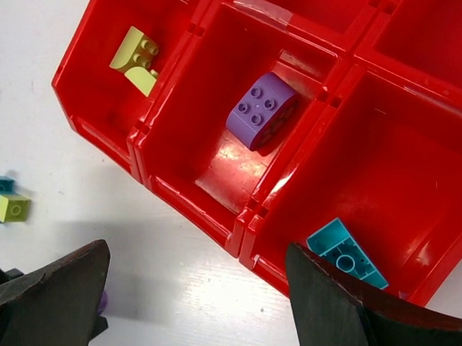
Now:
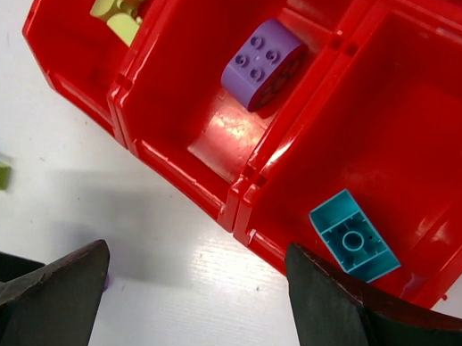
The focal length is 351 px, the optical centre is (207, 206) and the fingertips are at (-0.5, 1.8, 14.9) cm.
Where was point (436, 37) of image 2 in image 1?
[404, 92]
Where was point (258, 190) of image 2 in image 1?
[261, 219]
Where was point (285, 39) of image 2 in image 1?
[281, 90]
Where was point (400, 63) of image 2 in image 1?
[379, 109]
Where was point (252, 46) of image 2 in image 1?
[253, 96]
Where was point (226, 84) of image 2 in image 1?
[231, 127]
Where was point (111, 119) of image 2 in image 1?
[129, 157]
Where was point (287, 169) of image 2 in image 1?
[286, 201]
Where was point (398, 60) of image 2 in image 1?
[377, 106]
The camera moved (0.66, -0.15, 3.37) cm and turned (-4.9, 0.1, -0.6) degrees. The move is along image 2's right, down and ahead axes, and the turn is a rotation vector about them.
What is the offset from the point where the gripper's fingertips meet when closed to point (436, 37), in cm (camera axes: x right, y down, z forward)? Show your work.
Same point in image 1: (404, 92)
Lens distortion: small
Without the rotation = (404, 92) rotated by (4.9, -0.1, 0.6) degrees = (411, 60)
Parallax in x = 411 - 436 = -25 px
Pixels from centre = 411 - 207 = 204 px
Depth = (focal length · move right - pixels from centre · move ahead) / parallax = (351 · 0.66 - 204 · 3.37) / (-25) = (231.66 - 687.48) / (-25) = -455.82 / (-25) = 18.2 cm
Right of the camera = (x - centre x) · depth / focal length = (436 - 207) · 18.2 / 351 = 11.9 cm
Down from the camera = (y - centre y) · depth / focal length = (37 - 206) · 18.2 / 351 = -8.8 cm
From the fingertips = (right, down, depth) - fingertips = (11.9, -8.8, 18.2) - (-0.5, 1.8, 14.9) = (12.4, -10.6, 3.3) cm
Between the fingers? no
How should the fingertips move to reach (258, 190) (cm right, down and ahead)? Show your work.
Same point in image 1: (261, 219)
Lens distortion: small
Without the rotation = (261, 219) rotated by (4.9, -0.1, 0.6) degrees = (260, 190)
Parallax in x = 260 - 258 = 2 px, too small to triangulate
Depth ≈ 21.8 cm
Right of the camera = (x - centre x) · depth / focal length = (258 - 207) · 21.8 / 351 = 3.2 cm
Down from the camera = (y - centre y) · depth / focal length = (190 - 206) · 21.8 / 351 = -1.0 cm
From the fingertips = (right, down, depth) - fingertips = (3.2, -1.0, 21.8) - (-0.5, 1.8, 14.9) = (3.7, -2.8, 6.9) cm
Between the fingers? no
